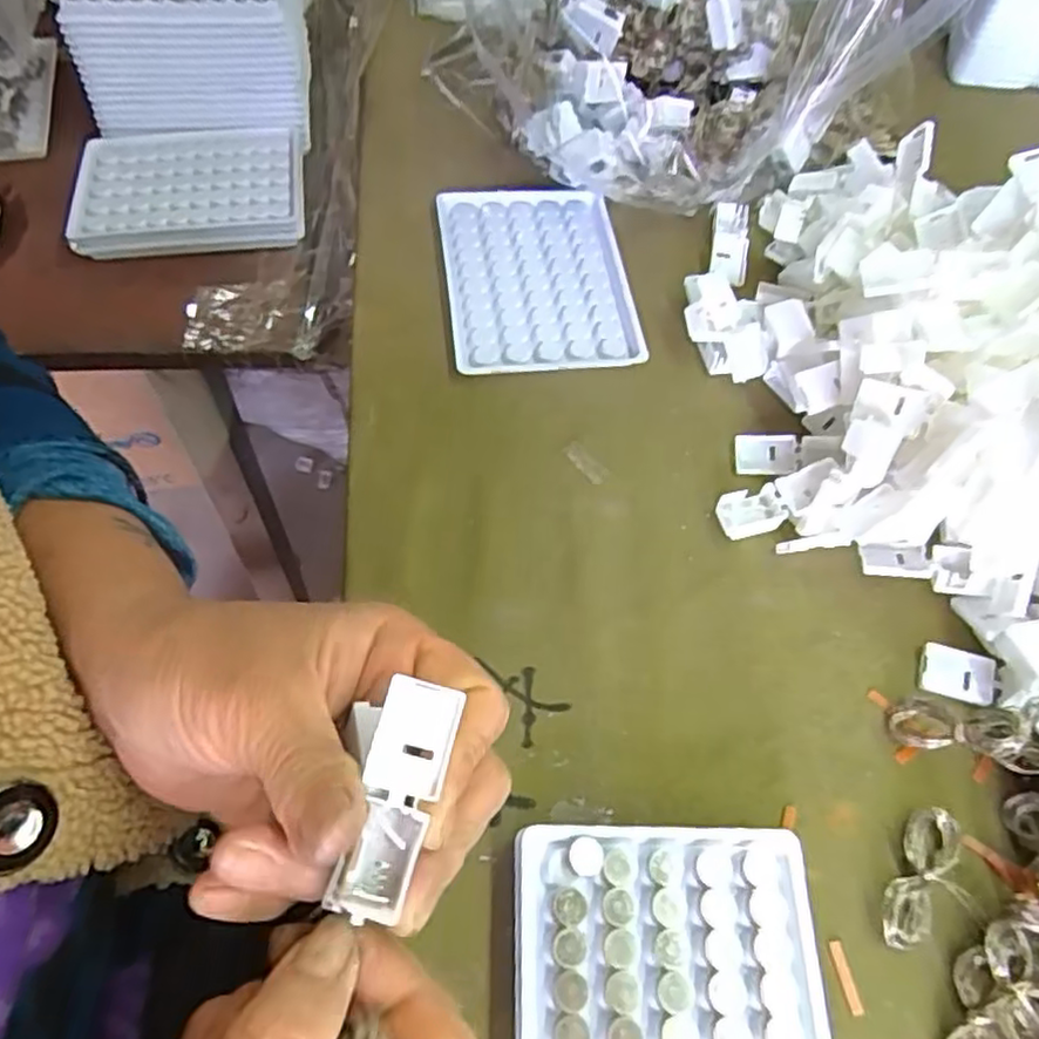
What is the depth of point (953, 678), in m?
0.31
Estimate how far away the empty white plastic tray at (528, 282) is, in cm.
40.4
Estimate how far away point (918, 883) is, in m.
0.27
